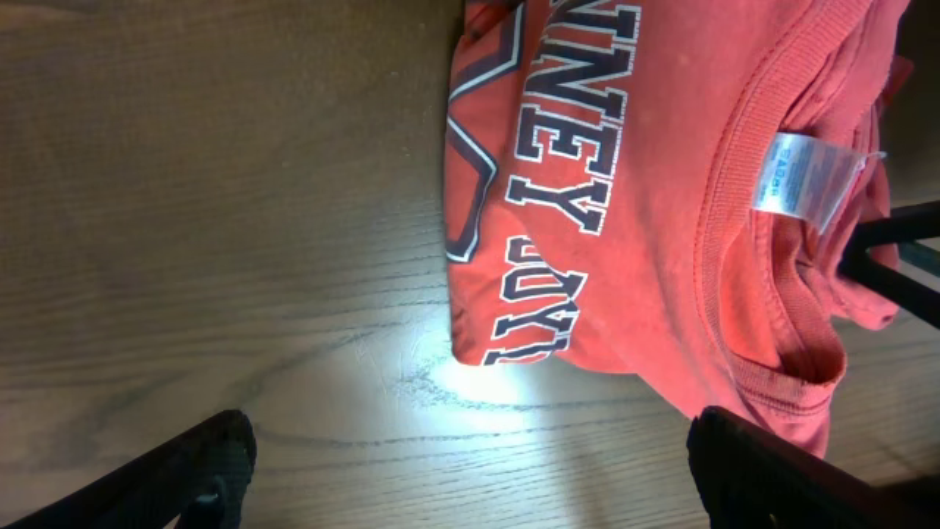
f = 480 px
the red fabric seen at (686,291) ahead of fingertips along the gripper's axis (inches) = 3.6
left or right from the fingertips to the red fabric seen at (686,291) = right
